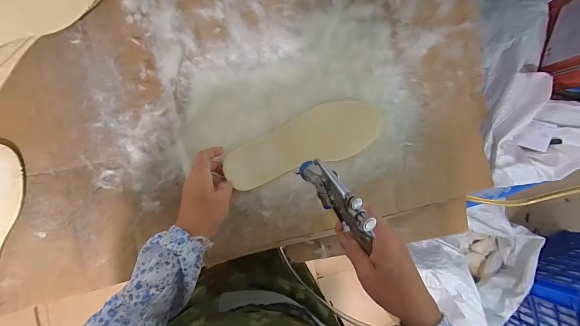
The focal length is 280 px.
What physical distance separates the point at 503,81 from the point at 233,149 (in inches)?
23.44

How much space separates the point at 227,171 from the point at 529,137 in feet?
2.261

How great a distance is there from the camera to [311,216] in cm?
44.2

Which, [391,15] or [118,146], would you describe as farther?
[391,15]

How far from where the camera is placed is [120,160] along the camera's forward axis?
1.423ft

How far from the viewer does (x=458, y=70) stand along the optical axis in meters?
0.521

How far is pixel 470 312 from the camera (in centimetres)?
90.8

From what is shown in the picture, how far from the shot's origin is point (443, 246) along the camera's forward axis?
974 millimetres

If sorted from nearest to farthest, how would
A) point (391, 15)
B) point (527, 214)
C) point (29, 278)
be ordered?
point (29, 278) < point (391, 15) < point (527, 214)

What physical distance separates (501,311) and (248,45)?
4.353 ft

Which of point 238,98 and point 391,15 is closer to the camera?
point 238,98

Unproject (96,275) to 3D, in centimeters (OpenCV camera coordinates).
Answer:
(-29.2, 16.9, 41.3)

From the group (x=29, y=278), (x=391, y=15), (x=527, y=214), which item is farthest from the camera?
(x=527, y=214)

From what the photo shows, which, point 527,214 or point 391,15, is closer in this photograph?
point 391,15

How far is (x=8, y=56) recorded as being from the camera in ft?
1.342

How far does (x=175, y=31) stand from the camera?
0.404 metres

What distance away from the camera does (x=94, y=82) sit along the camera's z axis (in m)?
0.440

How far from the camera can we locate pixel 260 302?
1.206 feet

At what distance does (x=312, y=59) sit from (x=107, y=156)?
0.367 m

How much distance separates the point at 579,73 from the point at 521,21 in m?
0.160

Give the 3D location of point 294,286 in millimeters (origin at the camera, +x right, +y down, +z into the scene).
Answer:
(7, 215, 479)

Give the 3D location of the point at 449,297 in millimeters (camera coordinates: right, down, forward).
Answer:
(545, 460, 937)

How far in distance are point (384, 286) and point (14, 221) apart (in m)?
0.510
